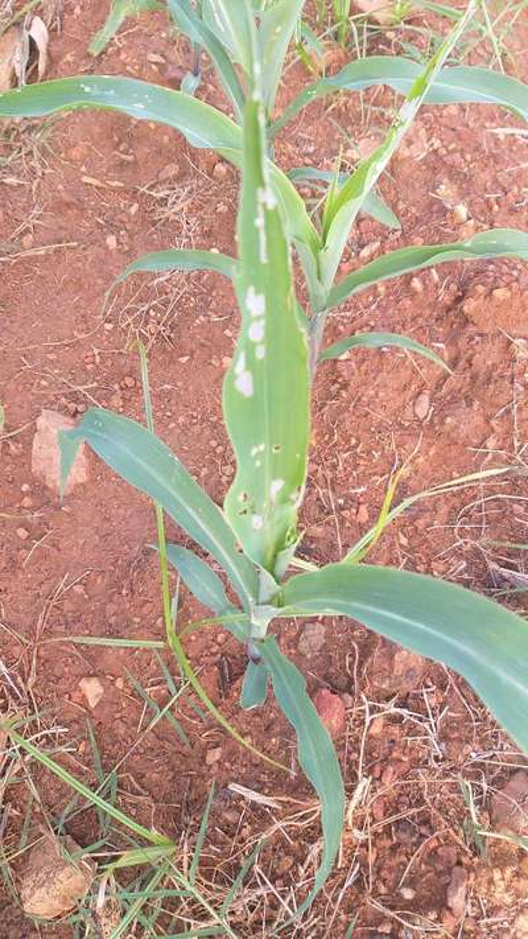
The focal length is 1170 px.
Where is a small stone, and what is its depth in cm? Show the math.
Pixel: (53, 454)
Endpoints: (44, 411), (66, 491)
Apparent size = sqrt((66 - 44)^2 + (491 - 411)^2) = 83 px
Real size ≈ 5.5 cm
Depth = focal length * real size / apparent size = 1170 * 5.5 / 83 = 77.5 cm
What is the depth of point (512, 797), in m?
0.679
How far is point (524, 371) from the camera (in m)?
0.794
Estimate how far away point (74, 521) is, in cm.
76.0
